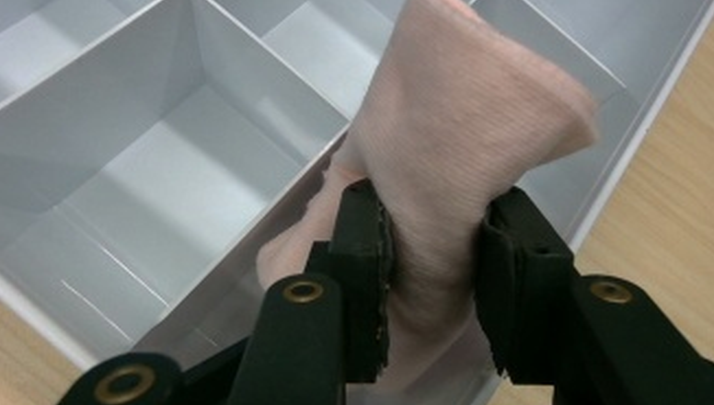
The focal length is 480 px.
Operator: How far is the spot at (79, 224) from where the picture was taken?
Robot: ~16.3 cm
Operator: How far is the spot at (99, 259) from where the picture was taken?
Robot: ~16.0 cm
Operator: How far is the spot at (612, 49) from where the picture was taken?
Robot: ~19.9 cm
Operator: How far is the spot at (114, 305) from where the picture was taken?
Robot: ~15.6 cm
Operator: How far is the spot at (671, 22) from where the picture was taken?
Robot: ~16.5 cm
